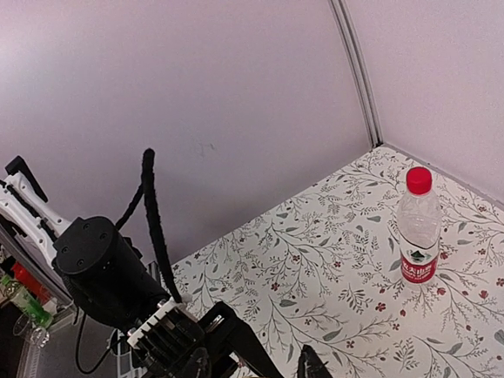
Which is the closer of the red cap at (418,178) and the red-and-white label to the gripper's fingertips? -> the red cap
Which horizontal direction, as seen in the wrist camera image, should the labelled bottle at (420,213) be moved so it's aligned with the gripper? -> left
